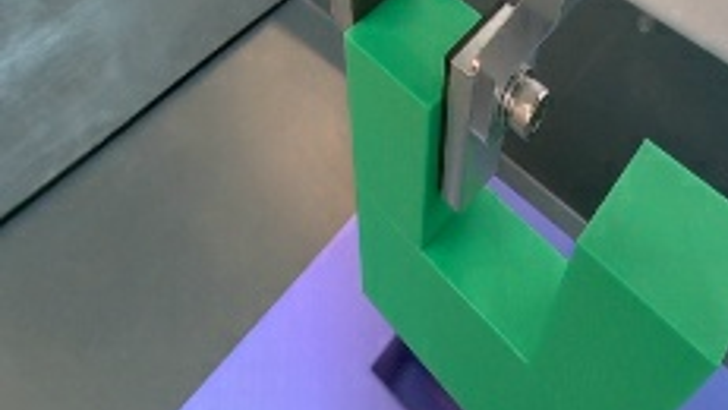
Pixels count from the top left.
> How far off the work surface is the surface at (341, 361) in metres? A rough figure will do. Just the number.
0.05
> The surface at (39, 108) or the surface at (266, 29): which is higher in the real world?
surface at (39, 108)
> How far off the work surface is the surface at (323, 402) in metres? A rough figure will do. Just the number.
0.05
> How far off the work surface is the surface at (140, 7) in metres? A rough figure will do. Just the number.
0.04
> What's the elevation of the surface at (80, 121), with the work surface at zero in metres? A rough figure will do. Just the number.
0.02
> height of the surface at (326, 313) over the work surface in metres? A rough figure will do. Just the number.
0.05
